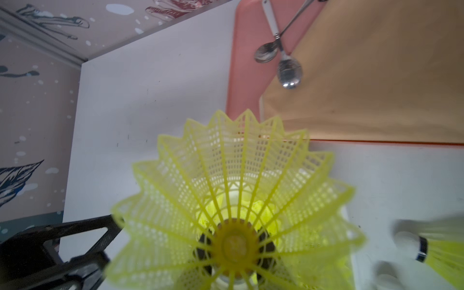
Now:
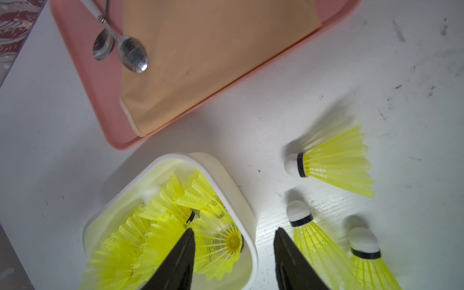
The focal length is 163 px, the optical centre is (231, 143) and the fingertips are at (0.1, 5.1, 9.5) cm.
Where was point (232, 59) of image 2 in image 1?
[381, 124]
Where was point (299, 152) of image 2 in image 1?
[418, 235]
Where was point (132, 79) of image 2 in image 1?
[278, 90]
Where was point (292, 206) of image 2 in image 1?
[389, 279]
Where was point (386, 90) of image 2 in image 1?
out of view
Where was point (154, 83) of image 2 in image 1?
[297, 103]
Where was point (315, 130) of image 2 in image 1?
[439, 224]
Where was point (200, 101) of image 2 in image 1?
[331, 140]
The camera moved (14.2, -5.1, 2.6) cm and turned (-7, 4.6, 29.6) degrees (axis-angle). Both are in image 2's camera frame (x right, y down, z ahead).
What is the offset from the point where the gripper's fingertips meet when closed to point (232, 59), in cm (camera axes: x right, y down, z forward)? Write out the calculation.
In image 1: (381, 124)
Lens distortion: small
Without the rotation = (381, 124) rotated by (7, -4.6, -29.6) degrees = (333, 38)
Parallax in x = 333 − 232 = 101 px
Pixels from centre = 333 − 231 = 102 px
Depth = (focal length × move right − pixels from centre × move ahead) ÷ parallax = (163 × 14.2 − 102 × 2.6) ÷ 101 = (2314.6 − 265.2) ÷ 101 = 2049.4 ÷ 101 = 20.3 cm
Right of the camera ≈ 0.2 cm
Down from the camera ≈ -9.7 cm
Offset = (right, down, depth) − fingertips = (0.2, -9.7, 20.3) − (0.1, 5.1, 9.5) = (0.1, -14.8, 10.8) cm
Would the fingertips close on that exact spot? no
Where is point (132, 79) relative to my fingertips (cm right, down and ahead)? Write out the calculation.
In image 1: (278, 90)
Lens distortion: small
Without the rotation = (278, 90) rotated by (7, -4.6, -29.6) degrees = (228, 55)
Parallax in x = 228 − 132 = 96 px
Pixels from centre = 228 − 231 = -3 px
Depth = (focal length × move right − pixels from centre × move ahead) ÷ parallax = (163 × 14.2 − (-3) × 2.6) ÷ 96 = (2314.6 − (-7.8)) ÷ 96 = 2322.4 ÷ 96 = 24.2 cm
Right of the camera ≈ -14.7 cm
Down from the camera ≈ -8.9 cm
Offset = (right, down, depth) − fingertips = (-14.7, -8.9, 24.2) − (0.1, 5.1, 9.5) = (-14.8, -14.0, 14.7) cm
Would the fingertips close on that exact spot? no
